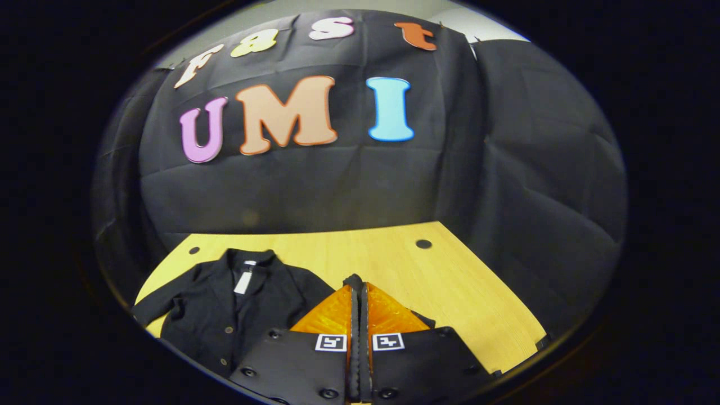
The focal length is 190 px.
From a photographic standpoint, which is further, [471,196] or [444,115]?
[471,196]

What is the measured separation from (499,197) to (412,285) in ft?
2.195

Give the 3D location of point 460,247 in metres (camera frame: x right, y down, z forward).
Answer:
(0.343, 0.098, 0.527)

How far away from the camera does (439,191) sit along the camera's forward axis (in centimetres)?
71.5

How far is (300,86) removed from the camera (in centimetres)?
46.9

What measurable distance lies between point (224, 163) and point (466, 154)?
3.266 feet

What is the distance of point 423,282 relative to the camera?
39.2 centimetres

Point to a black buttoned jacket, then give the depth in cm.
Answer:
(225, 309), 30.4 cm

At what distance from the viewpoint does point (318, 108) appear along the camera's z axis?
533 mm

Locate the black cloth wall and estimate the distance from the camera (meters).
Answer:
[338,186], 0.687 meters

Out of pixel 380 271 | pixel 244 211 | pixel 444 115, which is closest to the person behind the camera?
pixel 380 271

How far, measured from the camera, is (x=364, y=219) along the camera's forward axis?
75.2 centimetres

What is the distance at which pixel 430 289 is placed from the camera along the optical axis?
36.5 centimetres

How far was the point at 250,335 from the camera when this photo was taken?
25.4cm

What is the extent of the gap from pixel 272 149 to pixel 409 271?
0.639 metres

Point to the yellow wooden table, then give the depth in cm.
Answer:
(450, 281), 37.9 cm

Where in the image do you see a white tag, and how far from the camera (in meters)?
[243, 281], 0.420 meters

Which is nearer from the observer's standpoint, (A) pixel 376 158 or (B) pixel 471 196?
(A) pixel 376 158

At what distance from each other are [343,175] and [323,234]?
0.851 feet

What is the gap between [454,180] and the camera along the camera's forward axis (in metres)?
0.699

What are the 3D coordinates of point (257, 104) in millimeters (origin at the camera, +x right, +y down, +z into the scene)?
(-353, -476, 475)
